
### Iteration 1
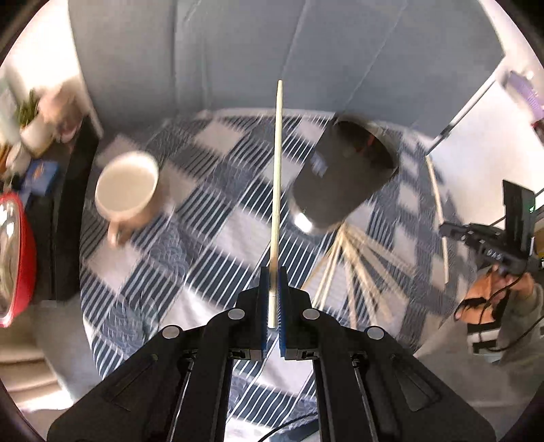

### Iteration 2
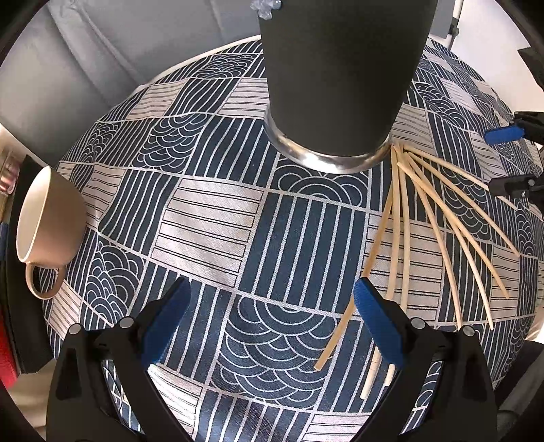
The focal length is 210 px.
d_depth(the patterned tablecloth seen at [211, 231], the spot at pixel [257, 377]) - 3.8 centimetres.
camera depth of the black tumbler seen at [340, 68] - 7.9 centimetres.
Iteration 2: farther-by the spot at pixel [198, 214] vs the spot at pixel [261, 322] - 3.0 centimetres.
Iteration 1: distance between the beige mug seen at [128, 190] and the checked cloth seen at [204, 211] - 12.2 centimetres.
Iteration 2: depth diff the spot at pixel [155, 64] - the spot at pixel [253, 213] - 7.0 centimetres.
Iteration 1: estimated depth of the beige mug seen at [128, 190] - 22.6 centimetres.
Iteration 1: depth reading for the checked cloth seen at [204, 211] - 30.9 centimetres.
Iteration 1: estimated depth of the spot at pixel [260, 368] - 23.7 centimetres.
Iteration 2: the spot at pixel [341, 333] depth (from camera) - 11.6 centimetres.
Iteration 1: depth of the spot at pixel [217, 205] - 31.8 centimetres.
